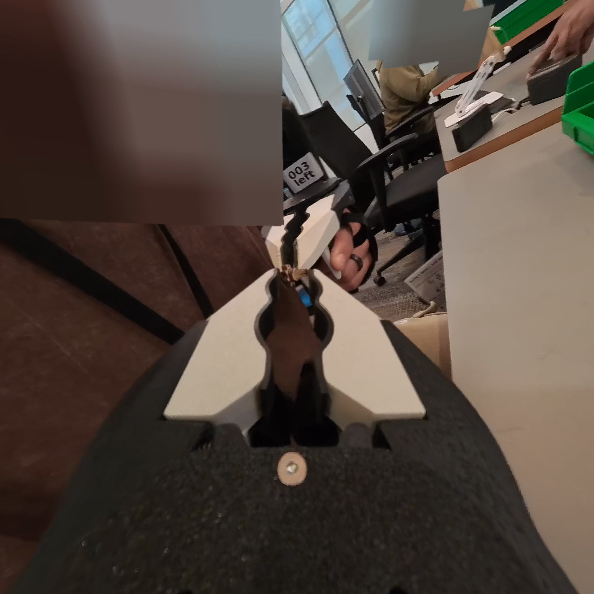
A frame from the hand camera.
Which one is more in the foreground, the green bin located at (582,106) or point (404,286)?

The closer one is the green bin located at (582,106).

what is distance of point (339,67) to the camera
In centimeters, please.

413.0 centimeters.

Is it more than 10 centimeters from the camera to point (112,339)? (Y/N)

Y.

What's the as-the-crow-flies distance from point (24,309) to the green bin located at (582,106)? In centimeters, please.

Estimated: 68.6 centimeters.

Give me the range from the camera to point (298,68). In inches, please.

Estimated at 167.4 inches.

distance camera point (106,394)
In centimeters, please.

I'd estimate 15.6 centimeters.

